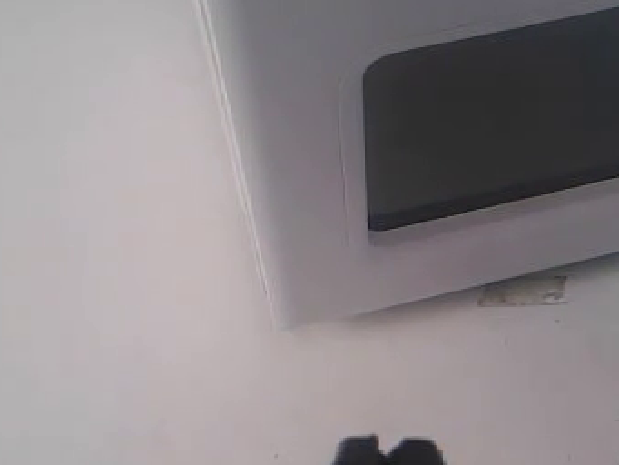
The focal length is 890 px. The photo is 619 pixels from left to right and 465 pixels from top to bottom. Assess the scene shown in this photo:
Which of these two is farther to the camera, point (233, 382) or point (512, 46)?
point (233, 382)

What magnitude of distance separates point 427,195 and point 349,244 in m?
0.045

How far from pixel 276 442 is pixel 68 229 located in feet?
0.653

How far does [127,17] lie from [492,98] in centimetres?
38.7

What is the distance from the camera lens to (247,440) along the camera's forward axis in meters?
0.467

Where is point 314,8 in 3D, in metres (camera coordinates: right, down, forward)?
(0.002, -0.078, 0.314)

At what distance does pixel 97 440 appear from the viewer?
0.475 m

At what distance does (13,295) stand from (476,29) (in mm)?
325

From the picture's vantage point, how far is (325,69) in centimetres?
33.9

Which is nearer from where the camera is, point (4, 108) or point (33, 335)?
point (33, 335)

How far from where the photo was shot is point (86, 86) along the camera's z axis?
64.8 centimetres

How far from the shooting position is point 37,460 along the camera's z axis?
0.470 meters

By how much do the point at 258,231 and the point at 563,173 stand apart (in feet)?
0.528

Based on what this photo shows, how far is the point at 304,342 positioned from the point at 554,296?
148mm

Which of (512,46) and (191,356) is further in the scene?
(191,356)

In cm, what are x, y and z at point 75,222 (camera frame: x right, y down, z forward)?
(-14.4, -0.6, 56.9)

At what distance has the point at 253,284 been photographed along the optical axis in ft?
1.740

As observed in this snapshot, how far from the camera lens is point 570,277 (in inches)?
20.52

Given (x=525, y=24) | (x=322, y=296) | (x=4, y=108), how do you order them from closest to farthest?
1. (x=525, y=24)
2. (x=322, y=296)
3. (x=4, y=108)

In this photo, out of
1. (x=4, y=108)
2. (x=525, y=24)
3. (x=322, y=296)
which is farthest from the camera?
(x=4, y=108)

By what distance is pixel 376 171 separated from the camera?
0.405m

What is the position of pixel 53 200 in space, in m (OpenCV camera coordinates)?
(-0.161, -0.020, 0.582)

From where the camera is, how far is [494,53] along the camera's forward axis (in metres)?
0.366
